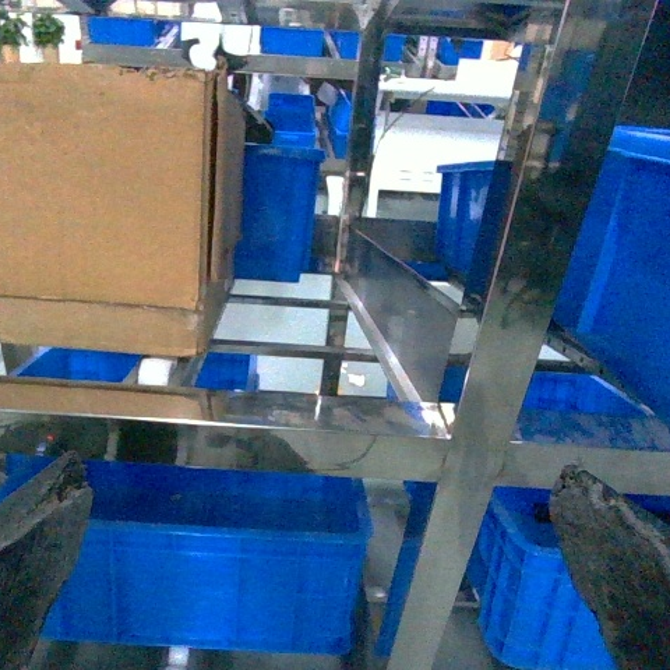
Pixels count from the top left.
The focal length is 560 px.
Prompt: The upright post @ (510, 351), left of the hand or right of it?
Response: Right.

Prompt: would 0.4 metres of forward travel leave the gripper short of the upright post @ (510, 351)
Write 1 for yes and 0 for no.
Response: 0

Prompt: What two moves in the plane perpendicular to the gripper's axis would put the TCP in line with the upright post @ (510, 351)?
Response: 0.126 metres right, 0.089 metres down.

